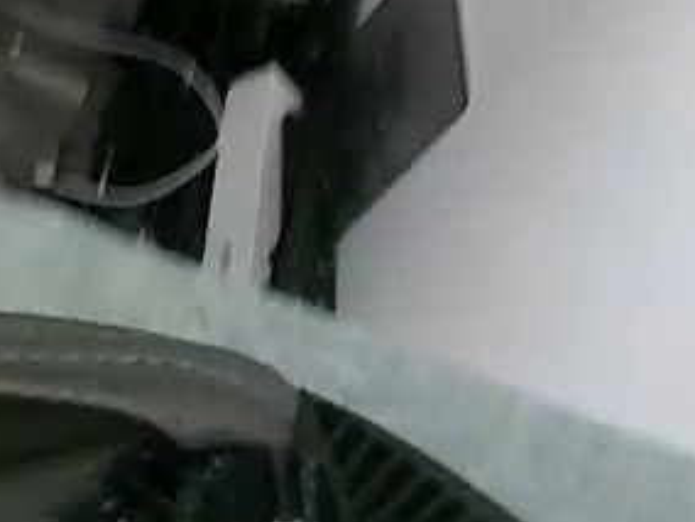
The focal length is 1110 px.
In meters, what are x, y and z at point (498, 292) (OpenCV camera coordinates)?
(0.105, 0.022, 0.772)

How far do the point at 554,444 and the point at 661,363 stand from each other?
249 mm

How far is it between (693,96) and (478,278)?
0.684 ft

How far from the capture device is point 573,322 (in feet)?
2.300

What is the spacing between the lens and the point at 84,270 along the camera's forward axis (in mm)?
351

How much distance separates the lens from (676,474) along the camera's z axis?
1.381ft

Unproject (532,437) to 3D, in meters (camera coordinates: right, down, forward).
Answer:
(0.066, 0.063, 0.398)

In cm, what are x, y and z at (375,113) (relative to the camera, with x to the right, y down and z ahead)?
(2.5, -13.3, 100.2)

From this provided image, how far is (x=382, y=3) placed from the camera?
1054 millimetres

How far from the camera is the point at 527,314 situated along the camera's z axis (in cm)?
74.1

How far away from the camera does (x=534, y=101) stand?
0.794m

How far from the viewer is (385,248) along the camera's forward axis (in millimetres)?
913

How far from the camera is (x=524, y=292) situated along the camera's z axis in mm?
749

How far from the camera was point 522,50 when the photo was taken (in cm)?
82.5

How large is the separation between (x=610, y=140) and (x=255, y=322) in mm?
410
